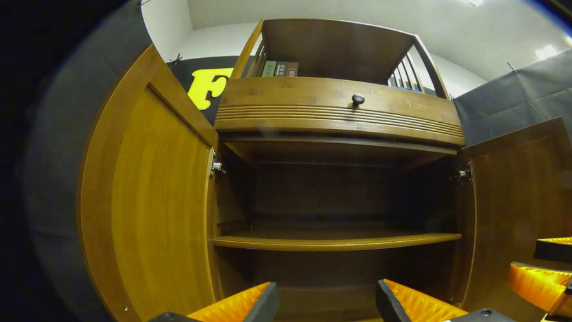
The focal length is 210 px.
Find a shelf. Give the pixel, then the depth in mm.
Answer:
(336, 242), 341 mm

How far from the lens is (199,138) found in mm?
307

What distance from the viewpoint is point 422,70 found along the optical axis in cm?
126.3

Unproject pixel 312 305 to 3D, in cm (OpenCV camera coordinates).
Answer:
(6.1, 52.9, 50.0)

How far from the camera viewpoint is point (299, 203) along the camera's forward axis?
27.14 inches

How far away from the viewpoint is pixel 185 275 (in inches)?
8.32

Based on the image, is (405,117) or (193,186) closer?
(193,186)

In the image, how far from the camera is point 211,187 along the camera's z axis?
1.159 ft

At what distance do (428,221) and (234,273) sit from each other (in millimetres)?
559

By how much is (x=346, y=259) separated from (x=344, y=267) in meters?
0.039

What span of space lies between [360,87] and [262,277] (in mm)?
758

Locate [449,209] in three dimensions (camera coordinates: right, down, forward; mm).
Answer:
(398, 126, 369)

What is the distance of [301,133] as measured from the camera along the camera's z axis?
1.272 ft

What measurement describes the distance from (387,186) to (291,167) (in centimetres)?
36.5

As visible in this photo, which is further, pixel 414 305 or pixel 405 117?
pixel 405 117

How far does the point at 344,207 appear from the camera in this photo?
673 mm

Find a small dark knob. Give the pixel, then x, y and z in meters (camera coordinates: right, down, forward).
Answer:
(358,100), at (0.138, -0.142, 0.374)

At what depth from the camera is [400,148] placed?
37.8cm

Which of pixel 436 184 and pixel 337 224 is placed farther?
pixel 337 224
